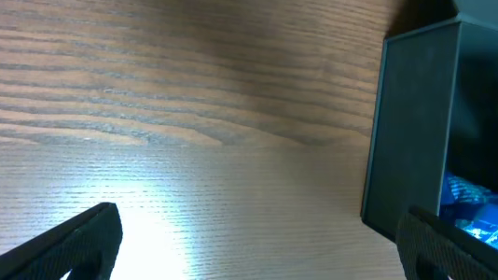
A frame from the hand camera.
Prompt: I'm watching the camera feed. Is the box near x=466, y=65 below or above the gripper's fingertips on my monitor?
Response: In the camera image, the box near x=466, y=65 is above the gripper's fingertips.

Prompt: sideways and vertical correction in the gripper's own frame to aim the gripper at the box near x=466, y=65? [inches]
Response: Move 8.9 in to the right and 1.0 in down.

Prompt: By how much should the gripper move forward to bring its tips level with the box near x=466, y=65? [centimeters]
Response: 24.3 cm from the fingertips.

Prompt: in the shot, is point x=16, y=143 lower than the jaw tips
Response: No.

